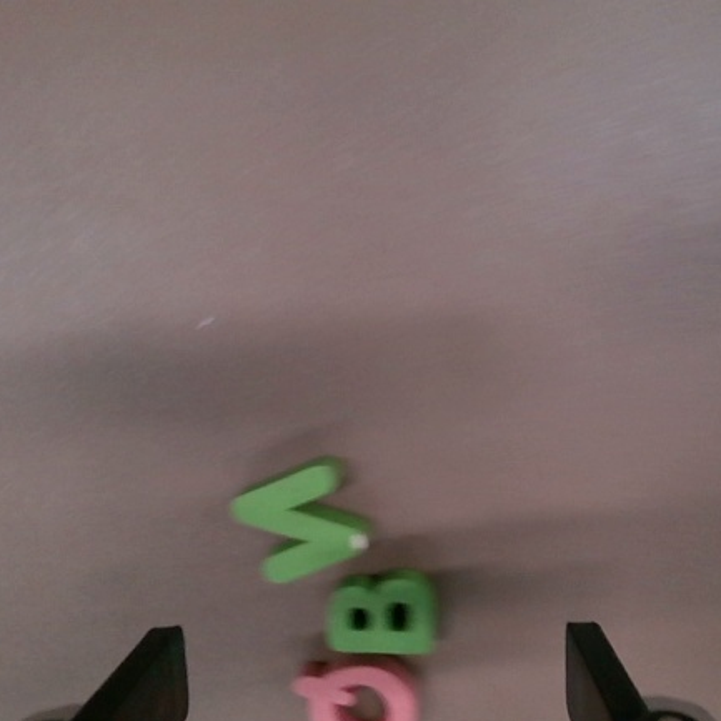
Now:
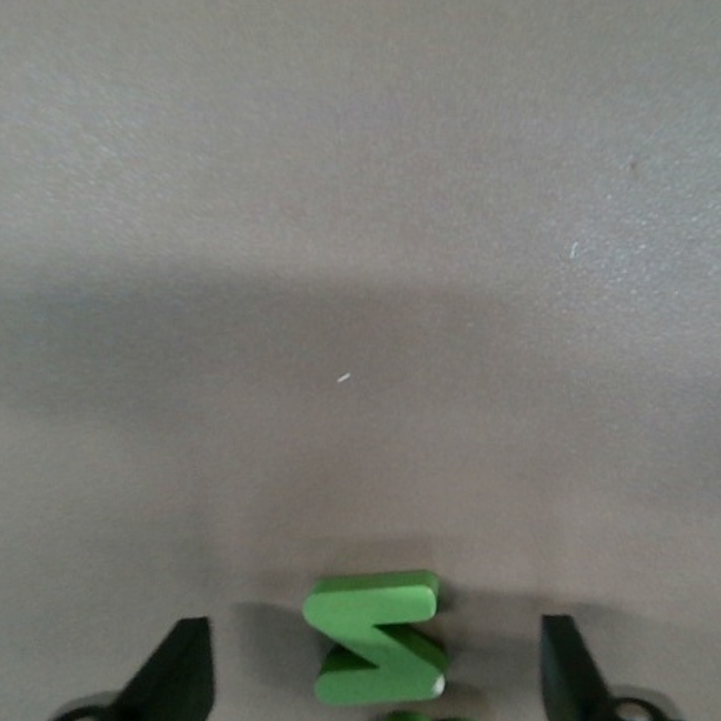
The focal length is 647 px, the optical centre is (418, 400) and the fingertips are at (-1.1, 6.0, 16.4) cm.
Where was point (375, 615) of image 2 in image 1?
[288, 500]
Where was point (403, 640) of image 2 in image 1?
[320, 514]
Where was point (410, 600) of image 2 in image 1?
[313, 480]
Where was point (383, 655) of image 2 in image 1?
[308, 531]
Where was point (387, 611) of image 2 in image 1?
[297, 494]
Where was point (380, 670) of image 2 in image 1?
[311, 543]
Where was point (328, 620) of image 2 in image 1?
[252, 513]
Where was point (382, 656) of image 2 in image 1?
[307, 532]
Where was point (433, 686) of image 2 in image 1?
[352, 542]
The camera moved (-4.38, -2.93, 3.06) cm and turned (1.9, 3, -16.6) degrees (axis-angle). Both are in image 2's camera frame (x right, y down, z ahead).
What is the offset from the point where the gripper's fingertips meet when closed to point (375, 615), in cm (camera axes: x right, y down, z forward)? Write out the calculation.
Match in image 1: (288, 500)
Lens distortion: small
Without the rotation = (288, 500) rotated by (-1.9, -3, 16.6) degrees = (225, 476)
Parallax in x = 225 - 375 = -150 px
Pixels from centre = 225 - 418 = -193 px
Depth = (focal length * move right - pixels from centre * move ahead) / parallax = (647 * (-4.38) - (-193) * 3.06) / (-150) = (-2833.86 - (-590.58)) / (-150) = -2243.28 / (-150) = 15.0 cm
Right of the camera = (x - centre x) * depth / focal length = (375 - 418) * 15.0 / 647 = -1.0 cm
Down from the camera = (y - centre y) * depth / focal length = (615 - 400) * 15.0 / 647 = 5.0 cm
From the fingertips = (right, down, depth) - fingertips = (-1.0, 5.0, 15.0) - (-1.1, 6.0, 16.4) = (0.1, -1.0, -1.4) cm
Between the fingers? maybe
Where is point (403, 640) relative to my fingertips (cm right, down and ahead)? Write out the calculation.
Match in image 1: (320, 514)
Lens distortion: small
Without the rotation = (320, 514) rotated by (-1.9, -3, 16.6) degrees = (253, 499)
Parallax in x = 253 - 403 = -150 px
Pixels from centre = 253 - 418 = -165 px
Depth = (focal length * move right - pixels from centre * move ahead) / parallax = (647 * (-4.38) - (-165) * 3.06) / (-150) = (-2833.86 - (-504.9)) / (-150) = -2328.96 / (-150) = 15.5 cm
Right of the camera = (x - centre x) * depth / focal length = (403 - 418) * 15.5 / 647 = -0.4 cm
Down from the camera = (y - centre y) * depth / focal length = (640 - 400) * 15.5 / 647 = 5.7 cm
From the fingertips = (right, down, depth) - fingertips = (-0.4, 5.7, 15.5) - (-1.1, 6.0, 16.4) = (0.7, -0.3, -0.9) cm
Between the fingers? yes
